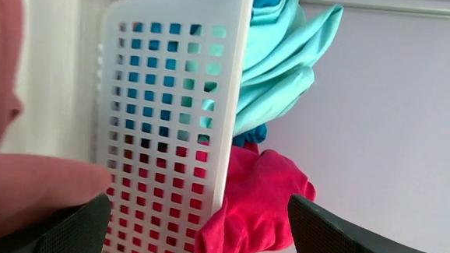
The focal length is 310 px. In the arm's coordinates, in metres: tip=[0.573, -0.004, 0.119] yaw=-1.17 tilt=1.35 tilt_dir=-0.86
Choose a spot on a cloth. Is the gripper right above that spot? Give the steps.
Cloth: pixel (250, 225)
Spot straight below the gripper: (25, 167)
Offset right in the image ≈ 0.060 m
Offset up in the image ≈ -0.073 m
Image right, in the arm's axes = (cos(yaw), sin(yaw)) = (cos(-1.17), sin(-1.17)) = (0.390, -0.921)
Image up, in the arm's axes = (-sin(yaw), cos(yaw)) = (0.921, 0.390)
Move = offset right * image right + offset up * image up = 0.060 * (0.390, -0.921) + (-0.073) * (0.921, 0.390) = (-0.044, -0.084) m
Target = tip + move = (0.573, -0.004) + (-0.044, -0.084) = (0.529, -0.088) m
Distance to move = sqrt((-0.044)^2 + (-0.084)^2) = 0.095 m
Lined up (within 0.02 m)? 0.095 >= 0.02, so no
